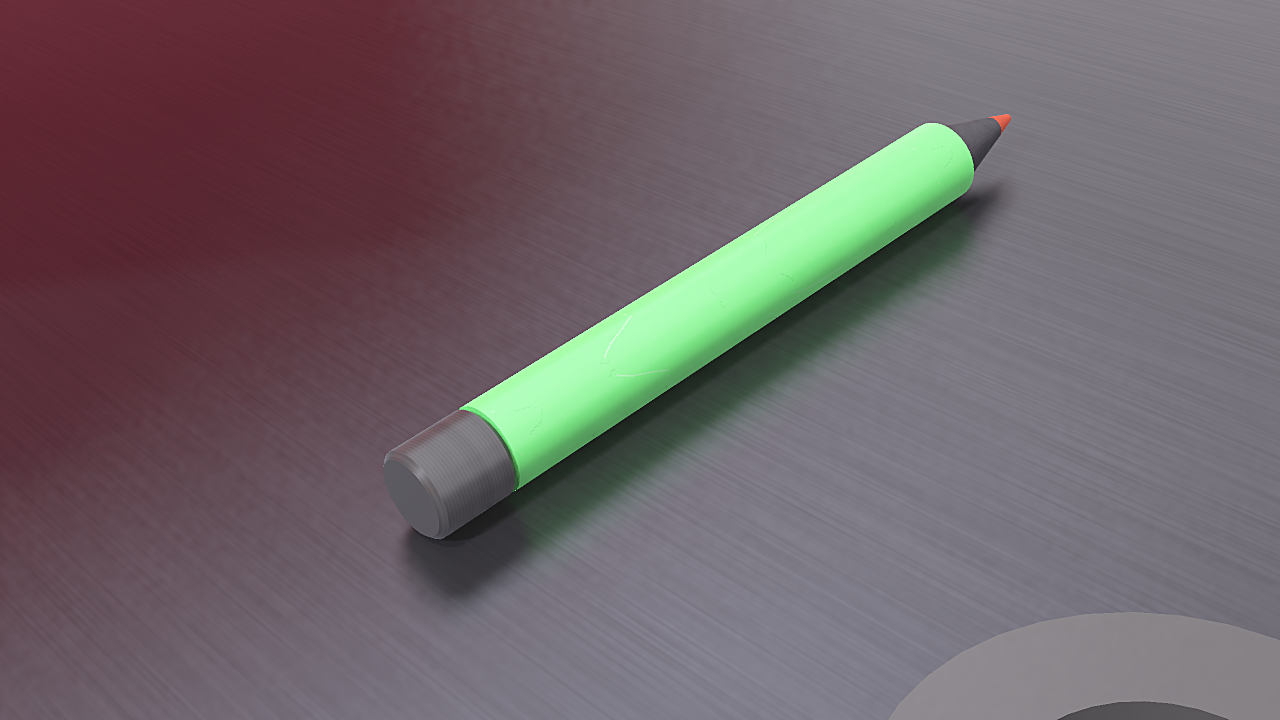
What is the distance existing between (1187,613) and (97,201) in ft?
0.80

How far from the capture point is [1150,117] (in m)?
0.33

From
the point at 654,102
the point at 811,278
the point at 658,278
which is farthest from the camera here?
the point at 654,102

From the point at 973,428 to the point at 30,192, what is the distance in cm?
22.0

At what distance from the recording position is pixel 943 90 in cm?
34.6

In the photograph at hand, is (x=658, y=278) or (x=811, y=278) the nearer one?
(x=811, y=278)

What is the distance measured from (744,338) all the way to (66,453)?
11.5 centimetres

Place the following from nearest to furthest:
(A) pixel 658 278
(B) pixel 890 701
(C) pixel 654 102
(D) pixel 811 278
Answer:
(B) pixel 890 701
(D) pixel 811 278
(A) pixel 658 278
(C) pixel 654 102

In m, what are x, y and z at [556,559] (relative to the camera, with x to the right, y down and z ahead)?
(-0.012, 0.029, 0.236)

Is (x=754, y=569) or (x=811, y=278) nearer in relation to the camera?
(x=754, y=569)

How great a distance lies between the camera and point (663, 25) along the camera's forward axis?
1.293ft

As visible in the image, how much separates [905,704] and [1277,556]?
0.07 meters

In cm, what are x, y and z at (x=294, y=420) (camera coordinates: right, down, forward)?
(-5.8, 1.0, 27.4)

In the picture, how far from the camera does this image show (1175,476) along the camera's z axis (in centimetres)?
23.4

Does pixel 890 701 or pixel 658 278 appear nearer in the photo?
pixel 890 701

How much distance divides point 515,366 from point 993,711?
0.12 meters

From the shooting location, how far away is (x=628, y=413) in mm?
257

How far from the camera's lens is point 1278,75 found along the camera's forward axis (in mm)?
333

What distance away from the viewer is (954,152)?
0.974 ft

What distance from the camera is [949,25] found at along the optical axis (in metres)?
0.37

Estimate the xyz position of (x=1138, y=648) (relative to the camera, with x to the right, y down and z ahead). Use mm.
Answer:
(55, 32, 182)

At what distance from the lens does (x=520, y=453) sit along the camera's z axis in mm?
242

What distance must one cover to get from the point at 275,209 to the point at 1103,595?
0.19 m
